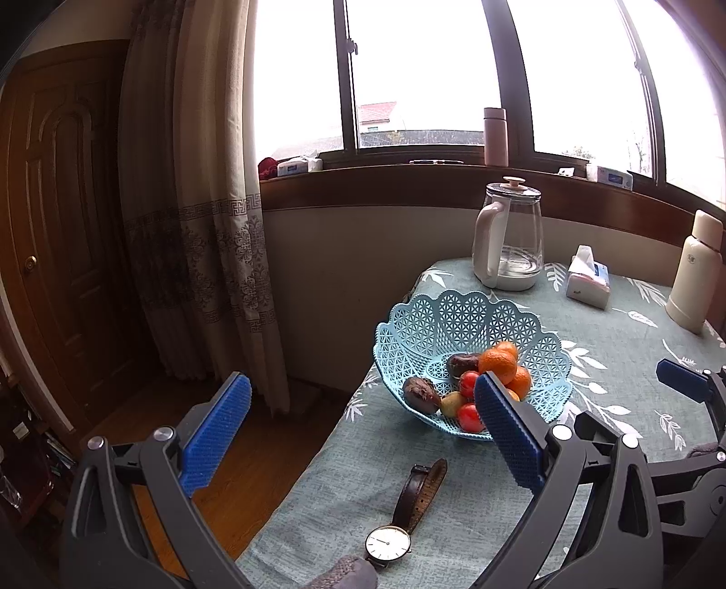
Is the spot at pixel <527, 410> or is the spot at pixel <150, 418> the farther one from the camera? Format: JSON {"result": "spot at pixel <150, 418>"}
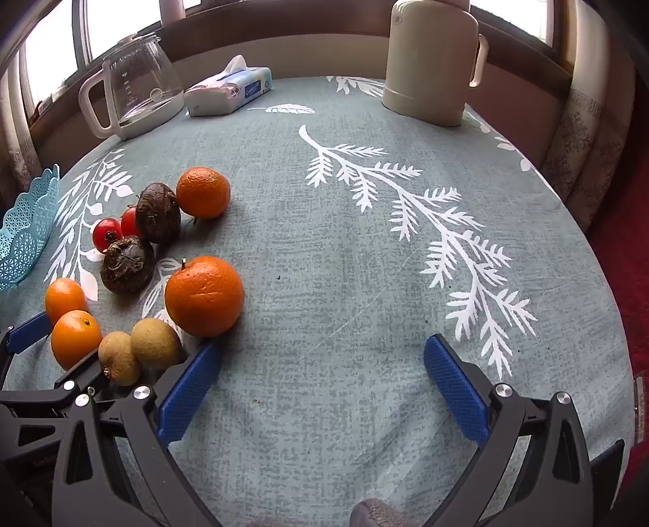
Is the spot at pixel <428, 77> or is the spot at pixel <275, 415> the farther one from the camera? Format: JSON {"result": "spot at pixel <428, 77>"}
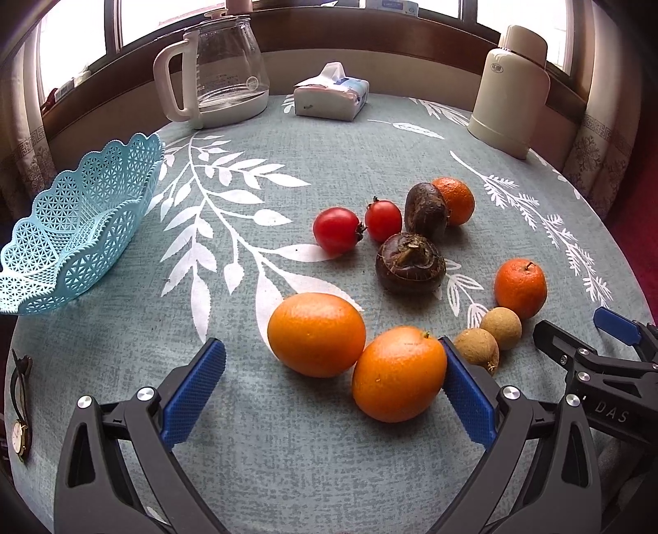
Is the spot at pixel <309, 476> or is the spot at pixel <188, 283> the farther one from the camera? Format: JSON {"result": "spot at pixel <188, 283>"}
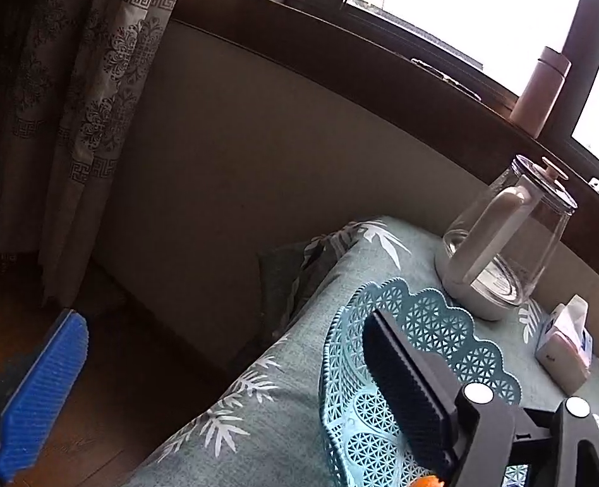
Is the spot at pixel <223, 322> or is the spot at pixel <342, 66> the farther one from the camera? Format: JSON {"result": "spot at pixel <223, 322>"}
